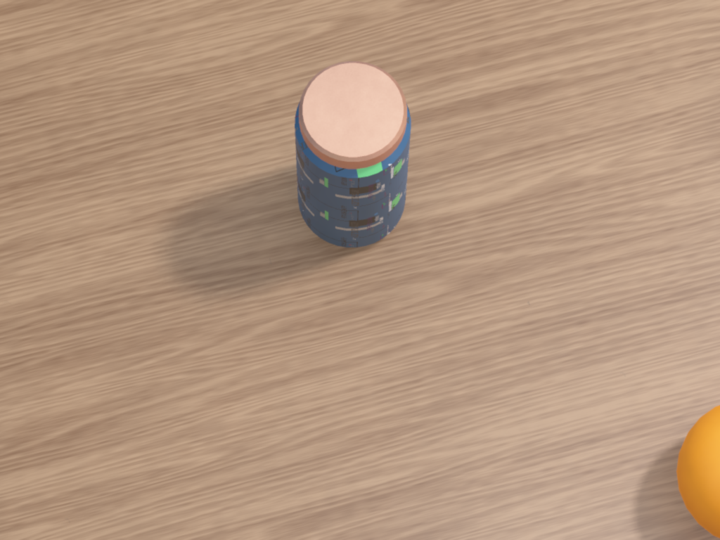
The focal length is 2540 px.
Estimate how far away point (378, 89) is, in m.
1.37
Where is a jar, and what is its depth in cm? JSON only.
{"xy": [352, 153], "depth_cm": 135.9}
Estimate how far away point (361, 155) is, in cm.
135.9
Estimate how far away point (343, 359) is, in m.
1.47
